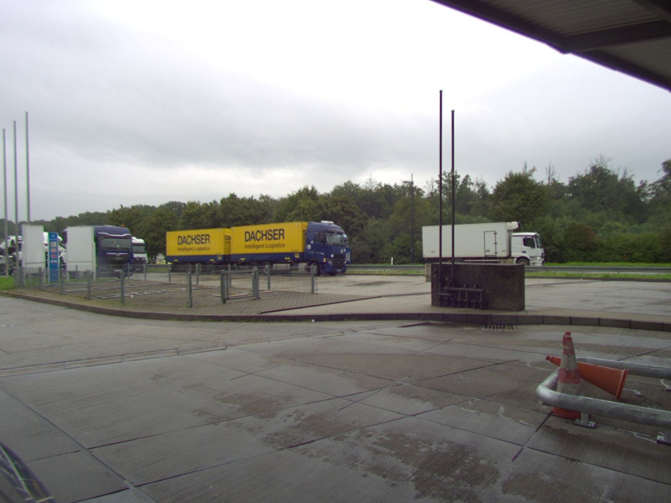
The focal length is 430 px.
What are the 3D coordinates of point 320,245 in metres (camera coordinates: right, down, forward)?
(-1.08, -0.46, 30.84)

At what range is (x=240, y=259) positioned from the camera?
117 ft

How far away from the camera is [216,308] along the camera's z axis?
438 inches

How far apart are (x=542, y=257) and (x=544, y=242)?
5831 mm

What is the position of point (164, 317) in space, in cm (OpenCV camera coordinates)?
(-412, 154, 1041)

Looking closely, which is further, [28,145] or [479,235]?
[479,235]

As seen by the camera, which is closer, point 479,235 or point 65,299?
point 65,299

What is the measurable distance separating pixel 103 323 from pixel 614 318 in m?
11.1

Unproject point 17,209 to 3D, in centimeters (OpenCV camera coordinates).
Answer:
(-2006, -256, 2742)

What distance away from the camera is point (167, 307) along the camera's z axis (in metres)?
11.6

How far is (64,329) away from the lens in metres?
9.31

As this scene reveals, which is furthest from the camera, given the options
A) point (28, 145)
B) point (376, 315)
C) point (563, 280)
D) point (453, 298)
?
point (28, 145)

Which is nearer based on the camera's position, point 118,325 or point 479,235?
point 118,325

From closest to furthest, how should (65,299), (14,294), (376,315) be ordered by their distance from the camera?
(376,315)
(65,299)
(14,294)

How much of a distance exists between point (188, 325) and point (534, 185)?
4065cm

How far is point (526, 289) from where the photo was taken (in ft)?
32.2

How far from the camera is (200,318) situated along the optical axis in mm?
10046

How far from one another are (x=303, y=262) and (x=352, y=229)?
69.6 ft

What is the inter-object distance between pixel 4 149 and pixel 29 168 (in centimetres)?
522

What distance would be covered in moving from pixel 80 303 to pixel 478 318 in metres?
11.7

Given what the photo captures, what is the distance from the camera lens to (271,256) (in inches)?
1316

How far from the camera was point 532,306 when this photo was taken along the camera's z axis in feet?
34.4

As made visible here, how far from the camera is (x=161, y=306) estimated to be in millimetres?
11790
